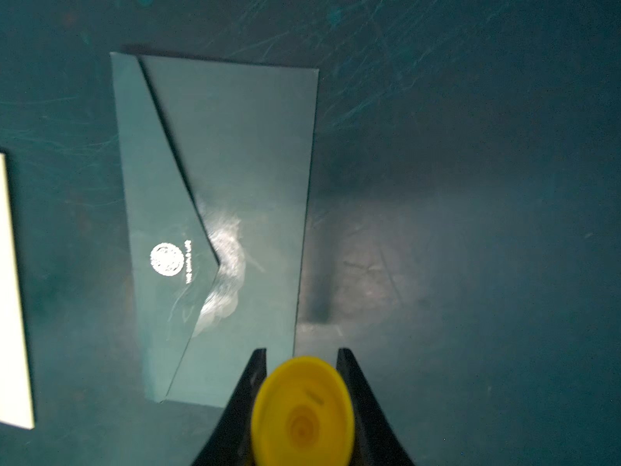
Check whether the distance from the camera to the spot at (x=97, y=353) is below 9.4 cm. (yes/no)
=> No
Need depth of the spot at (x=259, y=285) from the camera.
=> 17.1 cm
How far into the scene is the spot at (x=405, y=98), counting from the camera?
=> 13.6 cm
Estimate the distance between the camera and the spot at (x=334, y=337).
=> 18.3 cm
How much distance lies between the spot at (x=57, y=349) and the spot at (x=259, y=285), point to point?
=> 17.3 cm
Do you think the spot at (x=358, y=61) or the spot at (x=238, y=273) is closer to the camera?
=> The spot at (x=358, y=61)
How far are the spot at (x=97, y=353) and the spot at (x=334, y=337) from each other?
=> 18.1 cm
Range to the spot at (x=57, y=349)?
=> 19.5 cm
